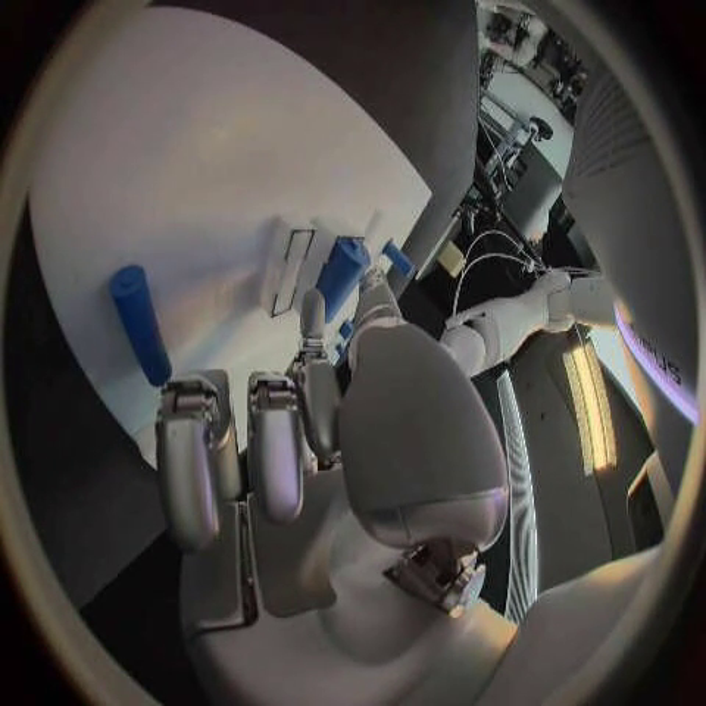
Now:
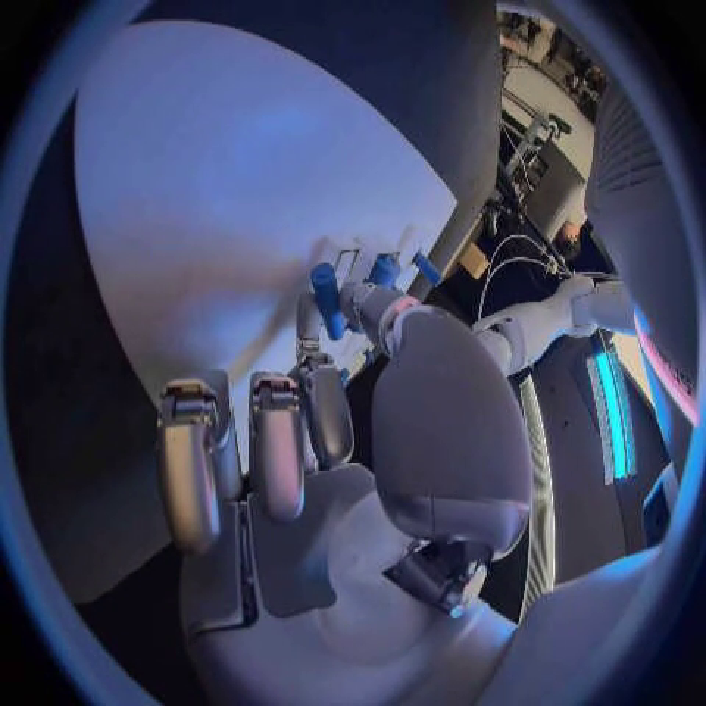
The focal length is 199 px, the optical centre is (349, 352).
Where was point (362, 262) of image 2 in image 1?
[318, 244]
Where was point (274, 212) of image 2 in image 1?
[215, 187]
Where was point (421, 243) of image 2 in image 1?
[392, 233]
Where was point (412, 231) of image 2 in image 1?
[381, 218]
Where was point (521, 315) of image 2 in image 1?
[495, 311]
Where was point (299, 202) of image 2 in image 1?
[243, 176]
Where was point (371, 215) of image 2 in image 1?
[331, 196]
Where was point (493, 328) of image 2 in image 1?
[467, 324]
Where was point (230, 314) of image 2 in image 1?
[173, 300]
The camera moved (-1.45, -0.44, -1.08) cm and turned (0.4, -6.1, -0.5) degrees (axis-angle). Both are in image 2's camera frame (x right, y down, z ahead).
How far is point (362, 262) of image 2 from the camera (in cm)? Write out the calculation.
In image 1: (318, 244)
Lens distortion: too large to triangulate
Depth ≈ 13.3 cm
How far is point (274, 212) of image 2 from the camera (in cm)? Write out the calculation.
In image 1: (215, 187)
Lens distortion: too large to triangulate
Depth ≈ 7.6 cm
